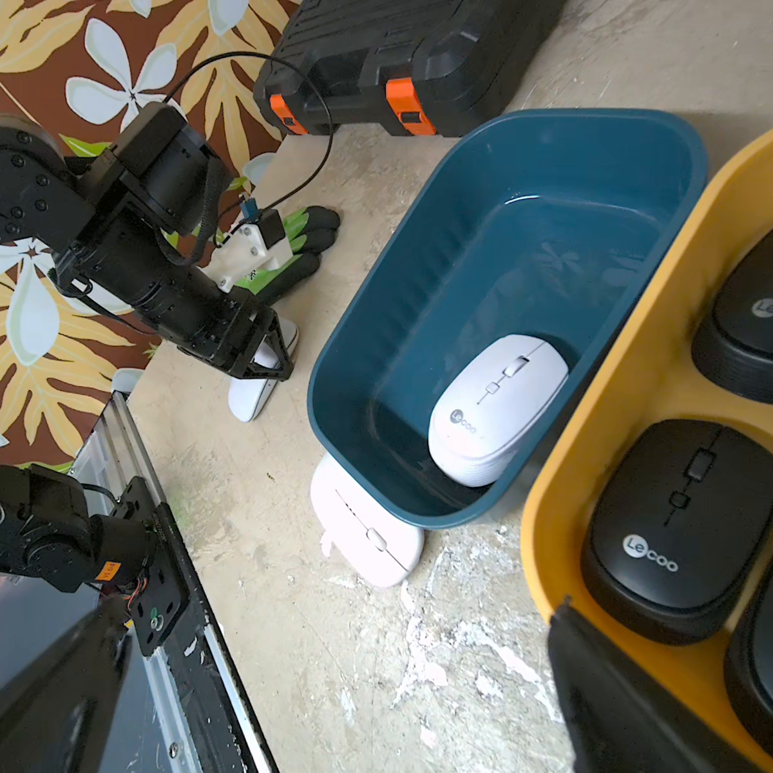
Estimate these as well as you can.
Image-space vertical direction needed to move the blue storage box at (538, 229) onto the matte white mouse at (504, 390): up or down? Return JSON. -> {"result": "down"}
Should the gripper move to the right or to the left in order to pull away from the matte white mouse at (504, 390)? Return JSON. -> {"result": "left"}
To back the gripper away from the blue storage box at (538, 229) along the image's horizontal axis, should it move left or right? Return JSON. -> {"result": "left"}
